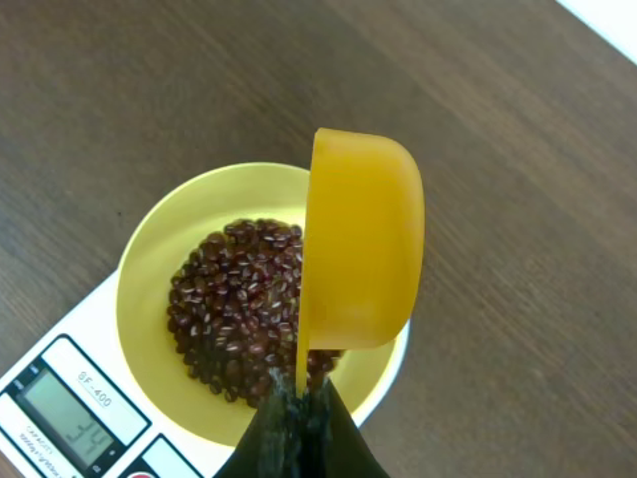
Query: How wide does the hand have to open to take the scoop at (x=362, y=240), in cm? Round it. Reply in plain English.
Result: The real width of the scoop at (x=362, y=240) is roughly 3 centimetres.
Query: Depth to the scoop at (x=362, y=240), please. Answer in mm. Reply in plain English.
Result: The scoop at (x=362, y=240) lies at roughly 105 millimetres from the camera.
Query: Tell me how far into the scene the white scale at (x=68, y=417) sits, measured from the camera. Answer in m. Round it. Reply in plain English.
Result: The white scale at (x=68, y=417) is at a depth of 0.22 metres.
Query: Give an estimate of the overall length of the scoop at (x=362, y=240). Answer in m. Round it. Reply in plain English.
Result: Taking its longest dimension, the scoop at (x=362, y=240) measures about 0.06 metres.
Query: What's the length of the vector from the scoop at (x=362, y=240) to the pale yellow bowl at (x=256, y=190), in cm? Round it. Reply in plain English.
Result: As the crow flies, the scoop at (x=362, y=240) to the pale yellow bowl at (x=256, y=190) is 11 centimetres.
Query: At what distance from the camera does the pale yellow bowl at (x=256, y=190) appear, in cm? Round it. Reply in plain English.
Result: Along the camera's viewing axis, the pale yellow bowl at (x=256, y=190) is 21 centimetres out.
